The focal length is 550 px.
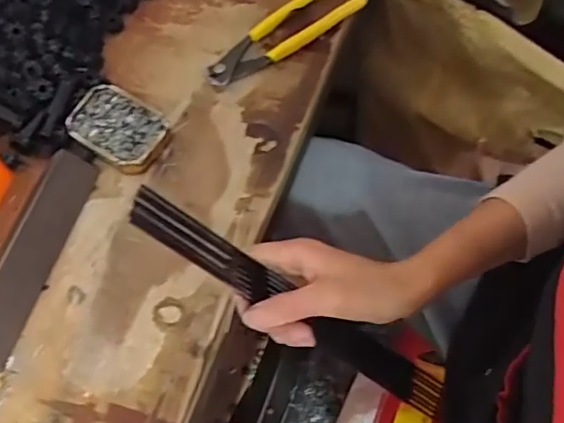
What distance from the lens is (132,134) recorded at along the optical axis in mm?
478

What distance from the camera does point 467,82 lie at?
632mm

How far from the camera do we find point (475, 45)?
23.18 inches

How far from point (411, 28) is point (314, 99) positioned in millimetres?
228

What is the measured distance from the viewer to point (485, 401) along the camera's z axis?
0.516 metres

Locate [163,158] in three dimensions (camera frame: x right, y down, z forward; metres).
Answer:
(-0.106, -0.047, 0.483)

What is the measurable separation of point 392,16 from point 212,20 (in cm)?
22.7

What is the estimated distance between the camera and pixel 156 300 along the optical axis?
1.413ft

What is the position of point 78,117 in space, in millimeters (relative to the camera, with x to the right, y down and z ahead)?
(-183, -85, 478)

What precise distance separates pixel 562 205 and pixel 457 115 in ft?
0.854

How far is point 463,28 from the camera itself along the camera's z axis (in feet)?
1.944

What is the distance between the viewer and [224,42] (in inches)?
20.50

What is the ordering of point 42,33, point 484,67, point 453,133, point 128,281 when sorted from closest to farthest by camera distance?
point 128,281 → point 42,33 → point 484,67 → point 453,133

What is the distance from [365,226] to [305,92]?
0.137m

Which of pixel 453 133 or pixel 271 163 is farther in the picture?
pixel 453 133

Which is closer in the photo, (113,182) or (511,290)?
(113,182)

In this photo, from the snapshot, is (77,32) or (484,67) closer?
(77,32)

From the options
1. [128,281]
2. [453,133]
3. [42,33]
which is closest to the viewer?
[128,281]

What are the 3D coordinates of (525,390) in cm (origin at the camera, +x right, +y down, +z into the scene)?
(19.5, 14.3, 46.0)

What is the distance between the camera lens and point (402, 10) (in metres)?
0.627

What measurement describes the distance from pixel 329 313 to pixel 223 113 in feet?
0.700

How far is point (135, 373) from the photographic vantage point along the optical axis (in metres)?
0.411

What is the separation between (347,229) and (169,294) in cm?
18.0
